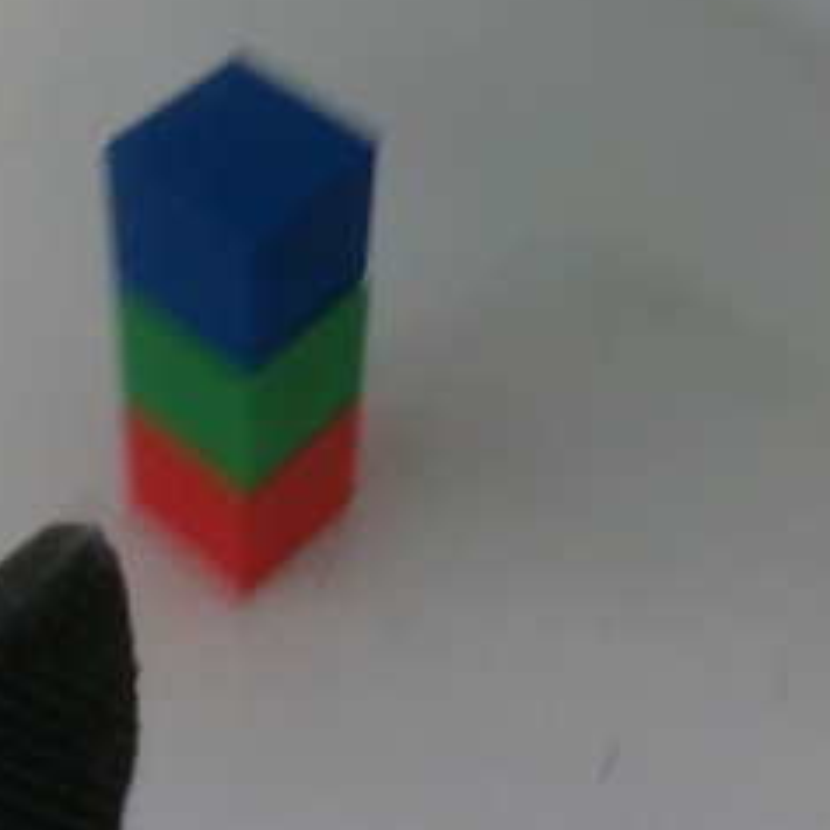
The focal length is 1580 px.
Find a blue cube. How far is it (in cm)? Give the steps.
Location: (243, 169)
Opposite edges: (129, 130), (354, 285)
Apparent size = √((354 − 129)² + (285 − 130)²) = 273 px
Real size ≈ 7.3 cm
Distance from the camera = focal length × real size / apparent size = 1580 × 7.3 / 273 = 42.2 cm
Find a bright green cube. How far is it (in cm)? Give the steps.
Location: (243, 415)
Opposite edges: (127, 388), (358, 388)
Apparent size = 358 − 127 = 231 px
Real size ≈ 6.6 cm
Distance from the camera = focal length × real size / apparent size = 1580 × 6.6 / 231 = 45.1 cm
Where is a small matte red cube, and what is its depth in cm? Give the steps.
Location: (243, 530)
Opposite edges: (135, 501), (348, 498)
Apparent size = √((348 − 135)² + (501 − 498)²) = 213 px
Real size ≈ 6.6 cm
Distance from the camera = focal length × real size / apparent size = 1580 × 6.6 / 213 = 49.0 cm
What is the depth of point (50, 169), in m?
0.608
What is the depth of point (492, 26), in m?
0.706
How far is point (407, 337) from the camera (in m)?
0.569
